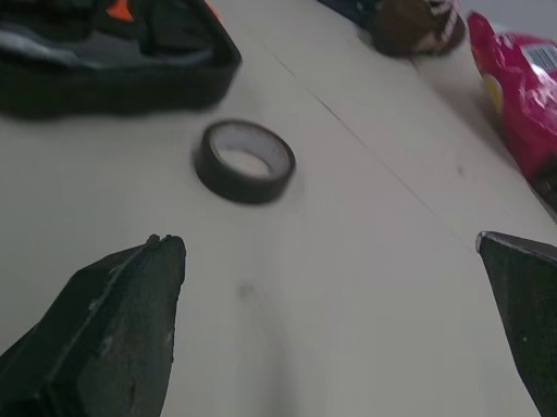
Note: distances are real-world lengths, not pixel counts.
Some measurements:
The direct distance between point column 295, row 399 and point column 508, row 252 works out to 3.8 inches.
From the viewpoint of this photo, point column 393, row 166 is 11.1 inches away.
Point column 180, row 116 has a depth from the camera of 9.3 inches.
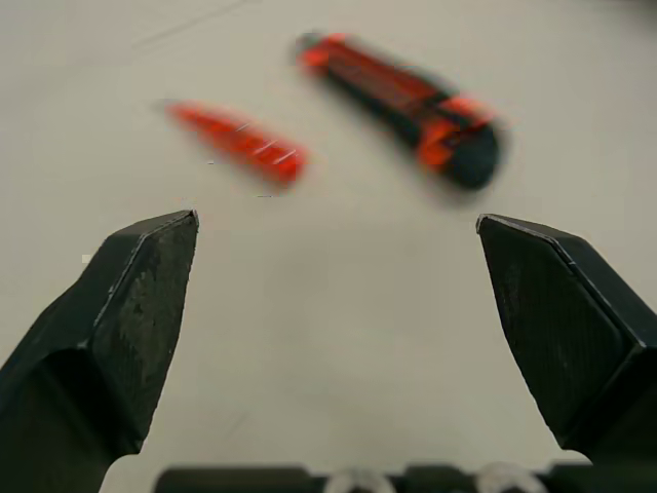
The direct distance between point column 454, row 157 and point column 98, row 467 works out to 7.1 inches.
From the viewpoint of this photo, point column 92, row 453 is 2.4 inches away.
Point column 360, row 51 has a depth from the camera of 10.6 inches.
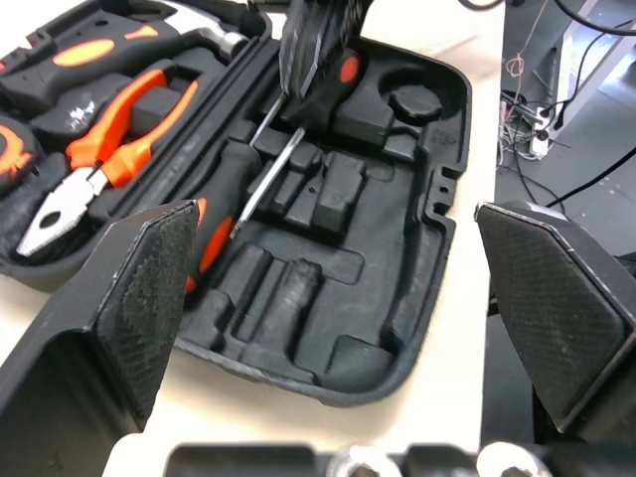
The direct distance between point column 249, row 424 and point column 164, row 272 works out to 4.4 inches.
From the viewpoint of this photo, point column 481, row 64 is 14.1 inches away.
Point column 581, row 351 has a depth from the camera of 2.5 inches.
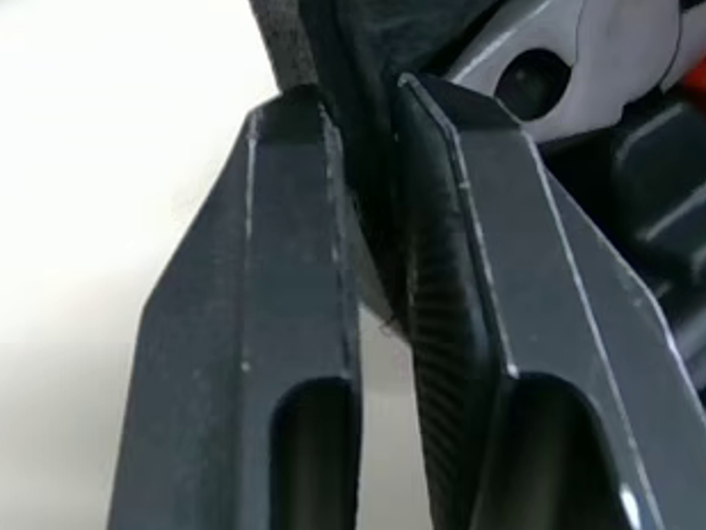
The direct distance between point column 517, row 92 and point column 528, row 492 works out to 2.4 inches.
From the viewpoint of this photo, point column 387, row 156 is 3.9 inches away.
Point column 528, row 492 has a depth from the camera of 2.6 inches.
